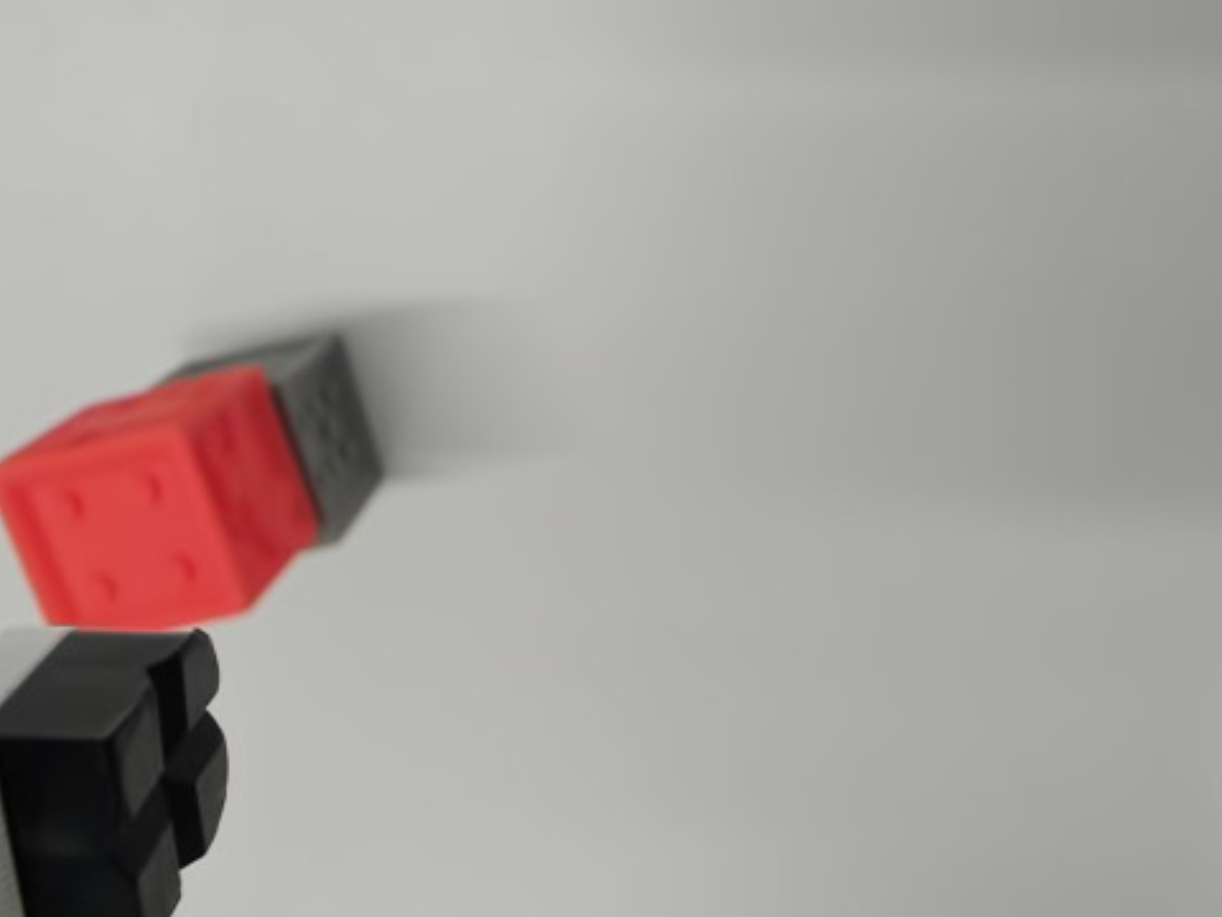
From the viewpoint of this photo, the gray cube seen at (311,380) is 40.3 cm away.
